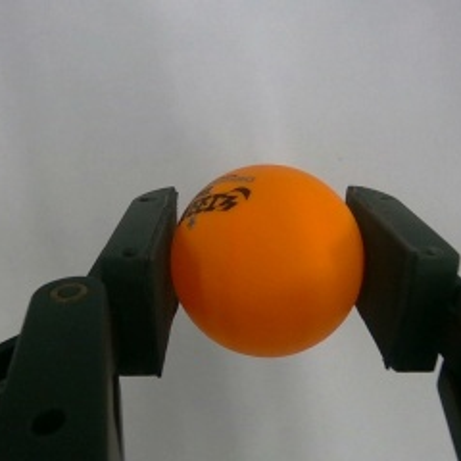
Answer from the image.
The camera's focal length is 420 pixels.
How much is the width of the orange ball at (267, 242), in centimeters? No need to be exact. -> 4
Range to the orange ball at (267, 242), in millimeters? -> 81
